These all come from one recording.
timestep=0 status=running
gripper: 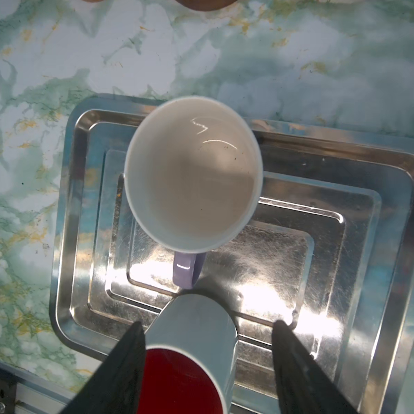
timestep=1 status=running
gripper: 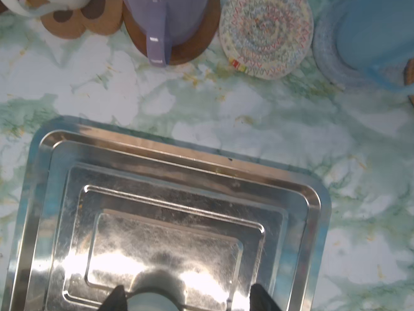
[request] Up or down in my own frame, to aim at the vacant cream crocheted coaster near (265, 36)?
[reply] up
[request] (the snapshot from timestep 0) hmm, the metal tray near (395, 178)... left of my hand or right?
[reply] right
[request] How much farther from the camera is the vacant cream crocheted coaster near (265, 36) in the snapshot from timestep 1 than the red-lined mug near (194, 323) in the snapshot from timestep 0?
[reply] 64 mm
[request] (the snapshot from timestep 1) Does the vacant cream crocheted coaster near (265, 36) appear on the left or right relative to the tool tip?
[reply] right
